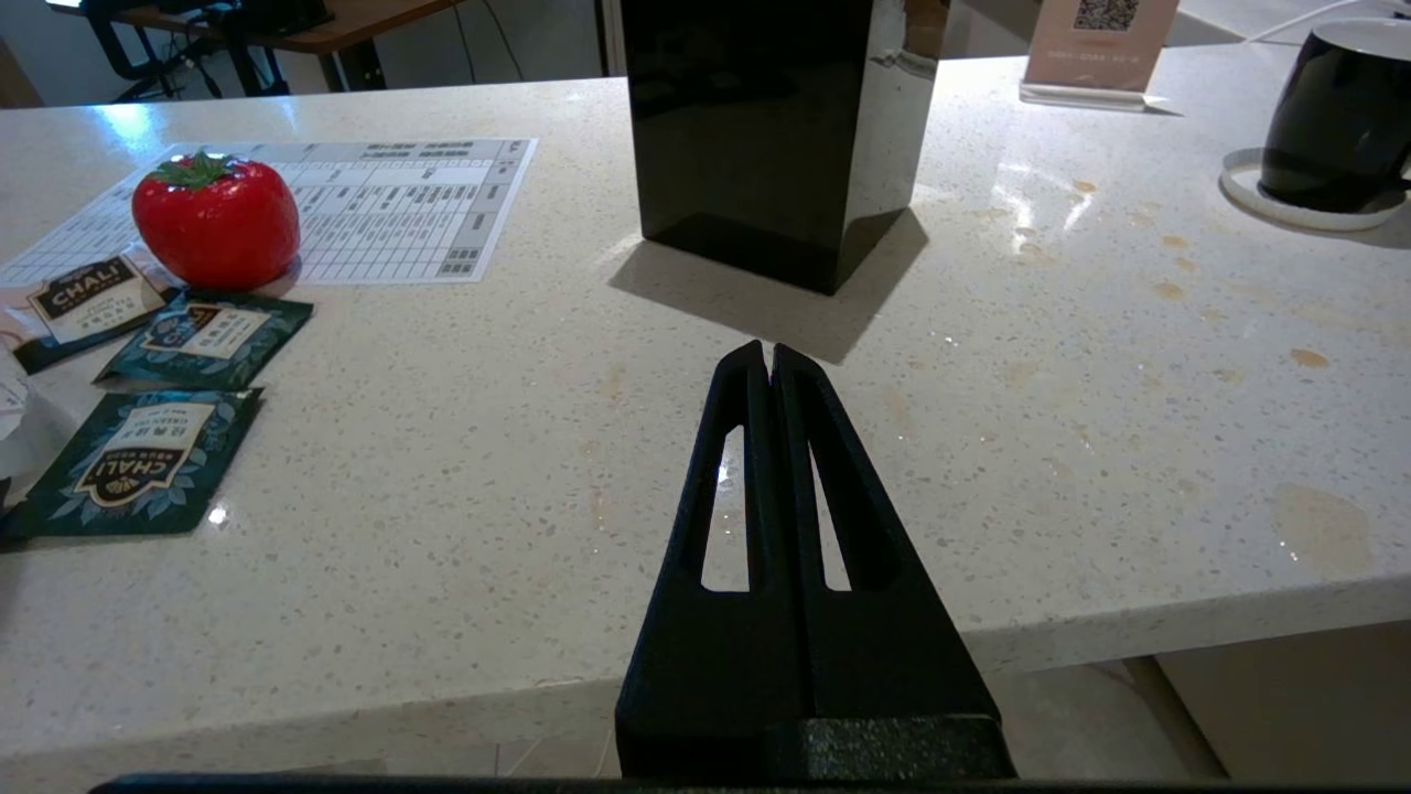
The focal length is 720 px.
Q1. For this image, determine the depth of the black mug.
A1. 0.447 metres

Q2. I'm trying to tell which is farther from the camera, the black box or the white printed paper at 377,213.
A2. The white printed paper

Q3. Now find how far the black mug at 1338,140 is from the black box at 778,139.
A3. 0.371 metres

